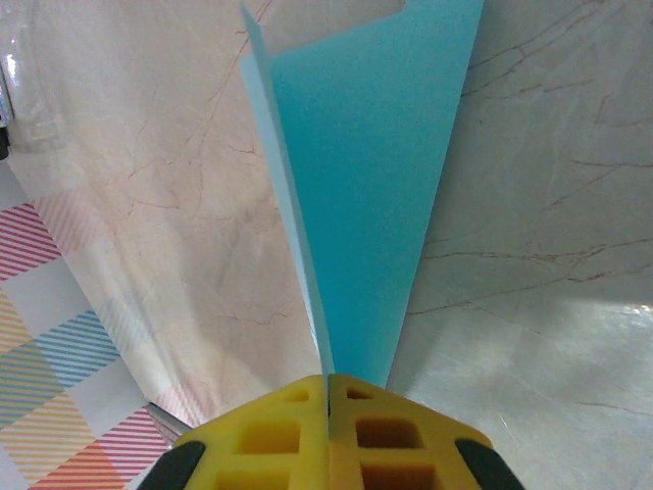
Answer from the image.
the point at column 472, row 209 camera distance (cm): 9.7
camera-to-point at column 481, row 359 distance (cm): 11.5
the point at column 505, row 329 z distance from camera (cm): 10.5
the point at column 441, row 422 distance from lens (cm): 6.8
depth order the point at column 386, row 85 vs the point at column 439, row 353 - farther: point at column 439, row 353
the point at column 283, row 37 distance to camera (cm): 11.3
3D distance between the point at column 386, row 85 and the point at column 441, row 422 (cm): 7.1
Euclidean distance the point at column 439, row 353 to the point at column 283, row 37 (cm): 10.5
